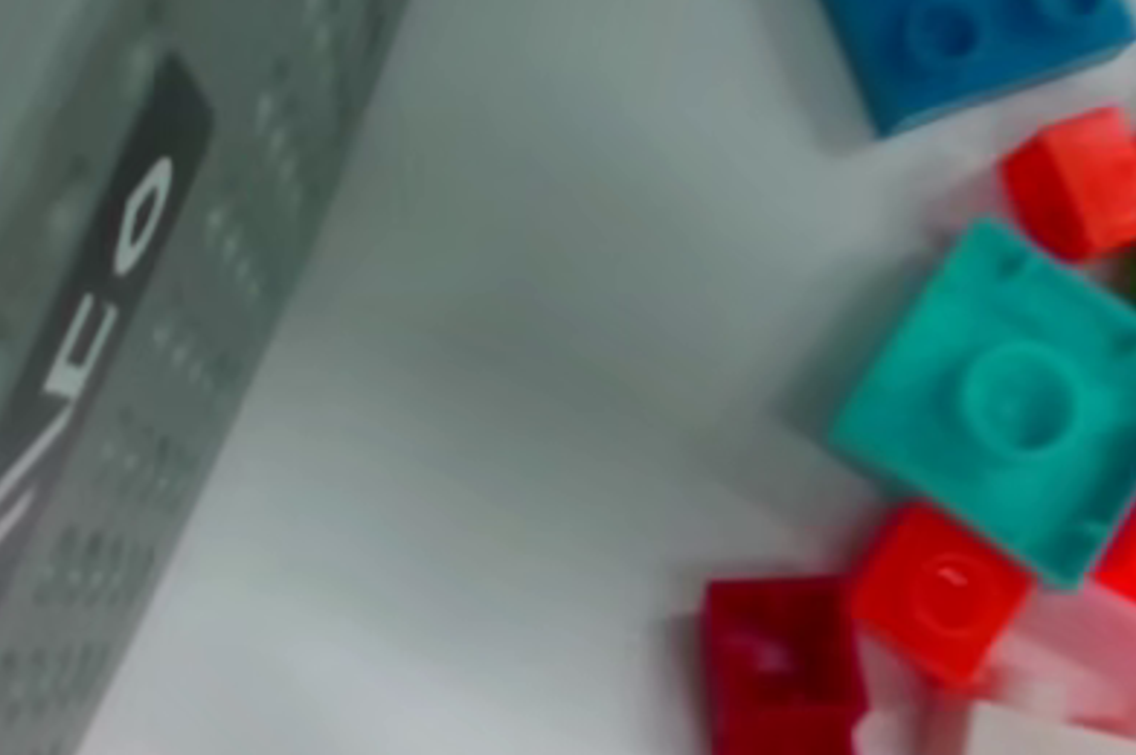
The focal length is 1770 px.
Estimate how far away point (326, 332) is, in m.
0.213
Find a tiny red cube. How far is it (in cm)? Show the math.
Pixel: (1090, 181)
Edge pixels: (1070, 121), (1118, 252)
Apparent size = √((1118 − 1070)² + (252 − 121)²) = 140 px
True size ≈ 1.6 cm
Distance = focal length × true size ÷ apparent size = 1770 × 1.6 ÷ 140 = 20.2 cm
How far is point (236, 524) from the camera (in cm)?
20.9
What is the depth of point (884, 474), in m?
0.203
